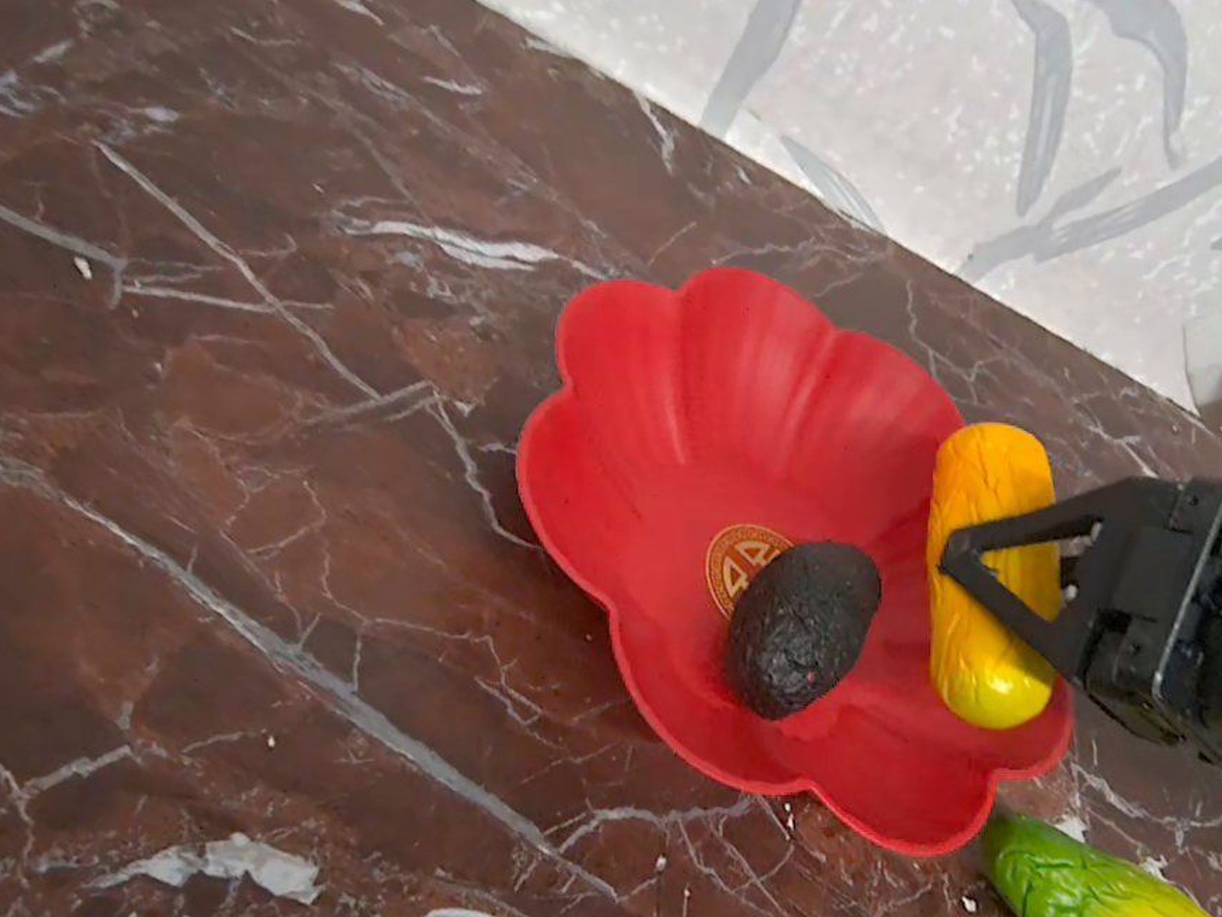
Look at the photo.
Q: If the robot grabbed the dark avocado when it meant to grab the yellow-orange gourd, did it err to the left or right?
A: left
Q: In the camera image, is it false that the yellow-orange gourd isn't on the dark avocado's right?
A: yes
